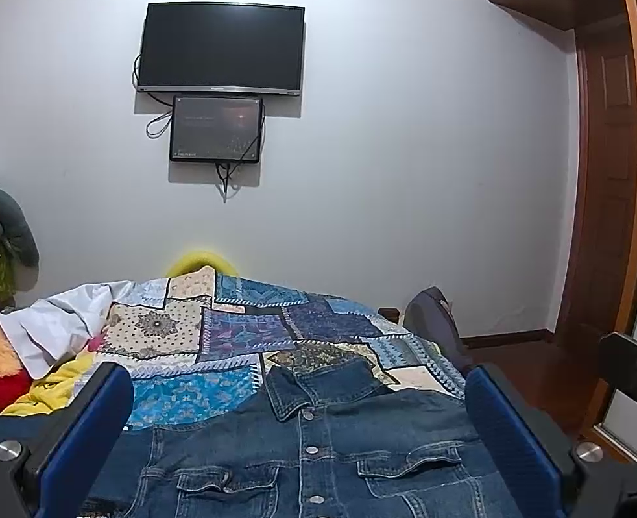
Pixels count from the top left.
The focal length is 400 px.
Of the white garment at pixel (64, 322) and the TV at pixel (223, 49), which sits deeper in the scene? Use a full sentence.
Of the white garment at pixel (64, 322) and the TV at pixel (223, 49), the one sitting further away is the TV.
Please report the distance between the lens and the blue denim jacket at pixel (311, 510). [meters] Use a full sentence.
The distance from the camera to the blue denim jacket at pixel (311, 510) comes out to 0.33 m.
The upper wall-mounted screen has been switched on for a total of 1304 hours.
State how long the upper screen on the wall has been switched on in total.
1304 hours
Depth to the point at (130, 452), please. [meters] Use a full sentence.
Seen from the camera, the point at (130, 452) lies at a depth of 0.49 m.
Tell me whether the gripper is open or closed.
Open
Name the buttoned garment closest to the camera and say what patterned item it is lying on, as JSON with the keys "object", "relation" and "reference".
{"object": "blue denim jacket", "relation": "on", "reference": "patchwork bedspread"}
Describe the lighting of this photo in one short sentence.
The room is evenly lit with soft light, and the wall looks pale and slightly grey.
